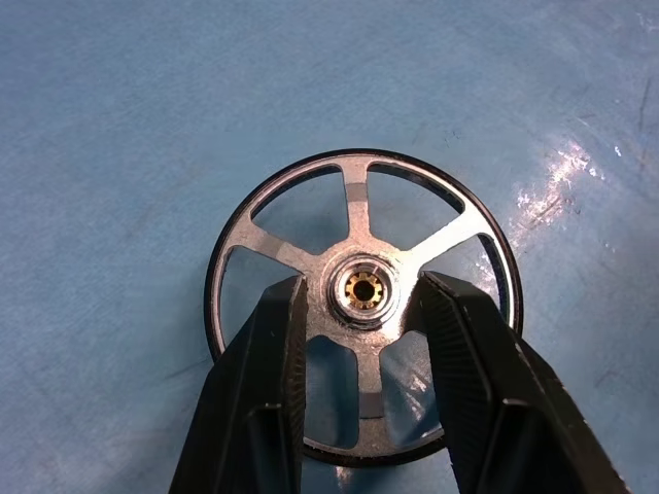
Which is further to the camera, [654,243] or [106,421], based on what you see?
[654,243]

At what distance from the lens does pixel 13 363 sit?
0.12 meters

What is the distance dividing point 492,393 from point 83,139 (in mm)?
165

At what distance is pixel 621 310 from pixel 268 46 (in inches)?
7.20

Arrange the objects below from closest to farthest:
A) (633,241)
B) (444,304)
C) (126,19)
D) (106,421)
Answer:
(444,304) → (106,421) → (633,241) → (126,19)

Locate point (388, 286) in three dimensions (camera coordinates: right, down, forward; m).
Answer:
(0.015, 0.009, 0.103)

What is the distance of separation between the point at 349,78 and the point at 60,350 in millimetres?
154

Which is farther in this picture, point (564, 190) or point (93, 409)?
point (564, 190)

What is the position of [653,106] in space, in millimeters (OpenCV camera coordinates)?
(161, -73, 197)

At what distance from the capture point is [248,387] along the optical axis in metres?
0.07

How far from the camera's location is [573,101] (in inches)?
7.50

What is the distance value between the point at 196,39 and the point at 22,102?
77mm

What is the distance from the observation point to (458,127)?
0.568 feet

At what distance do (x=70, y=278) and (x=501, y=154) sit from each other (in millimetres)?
169

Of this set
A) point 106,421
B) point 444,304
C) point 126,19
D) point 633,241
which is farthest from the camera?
point 126,19

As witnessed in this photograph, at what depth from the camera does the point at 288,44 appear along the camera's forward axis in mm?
188

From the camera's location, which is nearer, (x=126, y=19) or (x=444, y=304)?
(x=444, y=304)

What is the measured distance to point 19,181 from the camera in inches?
5.67

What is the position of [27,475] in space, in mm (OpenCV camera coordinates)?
(-80, 59, 105)

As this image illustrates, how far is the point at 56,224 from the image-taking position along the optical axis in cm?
13.6

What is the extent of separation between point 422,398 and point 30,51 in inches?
8.24

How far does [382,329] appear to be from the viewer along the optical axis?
102 mm

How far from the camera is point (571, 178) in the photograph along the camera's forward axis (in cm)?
16.8
